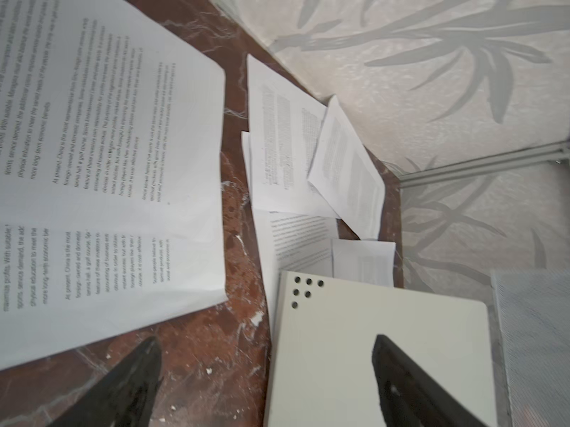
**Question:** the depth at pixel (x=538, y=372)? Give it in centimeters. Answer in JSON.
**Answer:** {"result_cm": 55.5}

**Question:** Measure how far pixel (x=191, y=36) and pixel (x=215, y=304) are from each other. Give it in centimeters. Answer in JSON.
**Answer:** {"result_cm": 29.0}

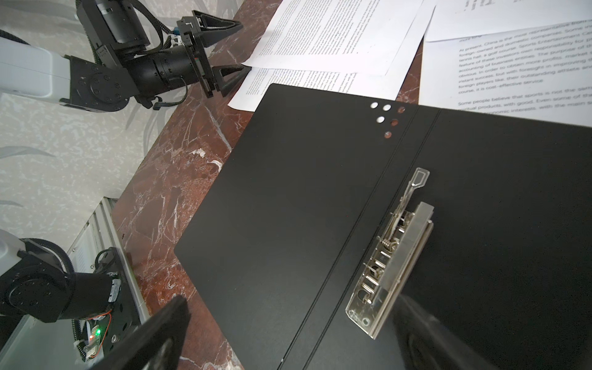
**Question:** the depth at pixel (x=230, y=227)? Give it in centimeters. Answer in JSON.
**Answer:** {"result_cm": 28.7}

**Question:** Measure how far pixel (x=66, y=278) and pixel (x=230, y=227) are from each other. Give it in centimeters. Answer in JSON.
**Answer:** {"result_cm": 25.0}

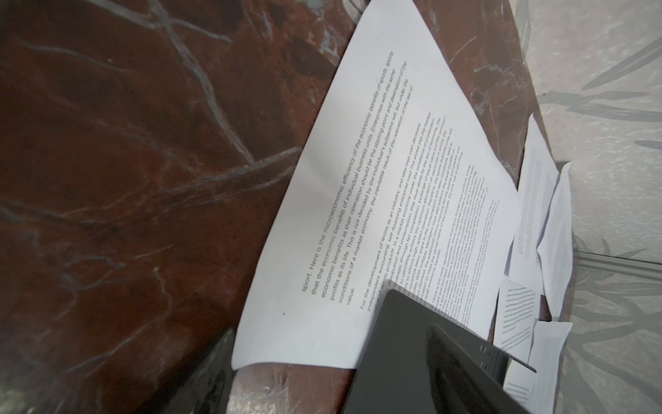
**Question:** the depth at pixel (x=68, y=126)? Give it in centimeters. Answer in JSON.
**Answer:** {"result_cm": 6.6}

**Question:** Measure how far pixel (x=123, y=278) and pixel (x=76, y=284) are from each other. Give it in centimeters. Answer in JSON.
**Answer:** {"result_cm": 1.1}

